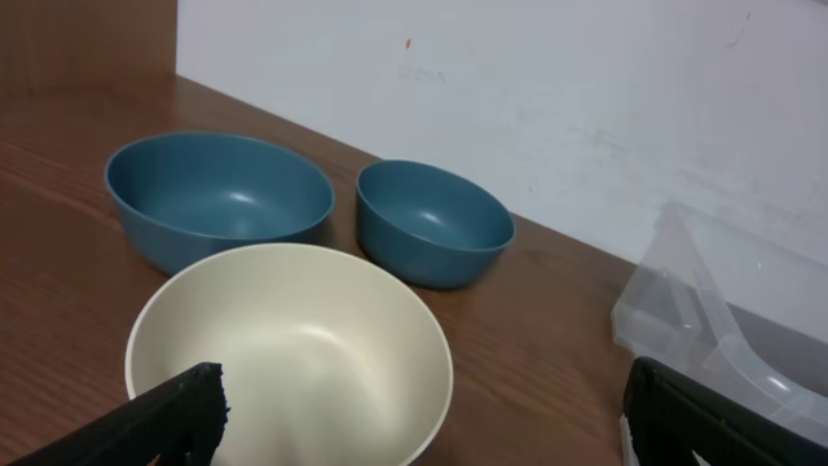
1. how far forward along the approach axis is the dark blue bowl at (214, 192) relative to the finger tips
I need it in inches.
12.1 in
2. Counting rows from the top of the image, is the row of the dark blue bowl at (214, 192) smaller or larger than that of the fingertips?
smaller
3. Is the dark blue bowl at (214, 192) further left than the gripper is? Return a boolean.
true
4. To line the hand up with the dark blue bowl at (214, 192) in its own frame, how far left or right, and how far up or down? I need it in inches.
left: 7.7 in and down: 2.7 in
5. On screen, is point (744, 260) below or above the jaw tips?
above
